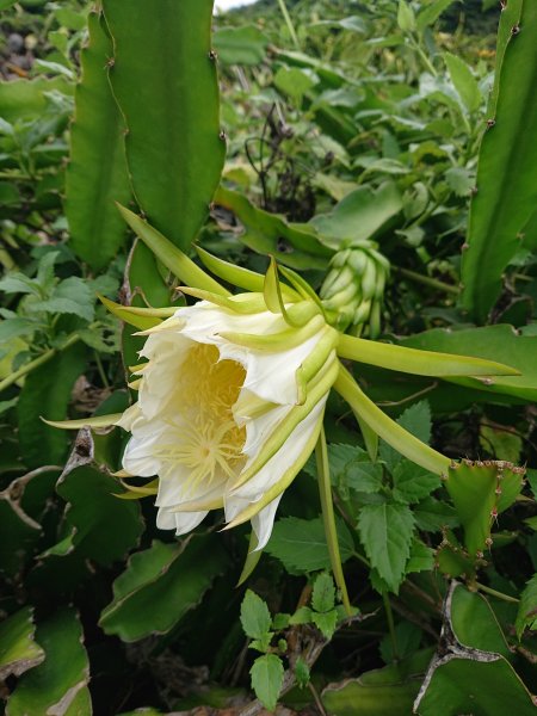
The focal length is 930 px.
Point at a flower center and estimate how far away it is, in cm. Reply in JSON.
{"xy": [205, 417], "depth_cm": 60.6}
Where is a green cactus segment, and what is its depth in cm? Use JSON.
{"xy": [97, 159], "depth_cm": 76.4}
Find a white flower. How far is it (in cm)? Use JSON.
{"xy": [228, 411], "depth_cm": 60.3}
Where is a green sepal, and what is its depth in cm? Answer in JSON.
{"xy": [417, 359], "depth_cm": 60.0}
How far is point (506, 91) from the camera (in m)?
0.65
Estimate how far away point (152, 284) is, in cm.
68.7
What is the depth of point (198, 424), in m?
0.60
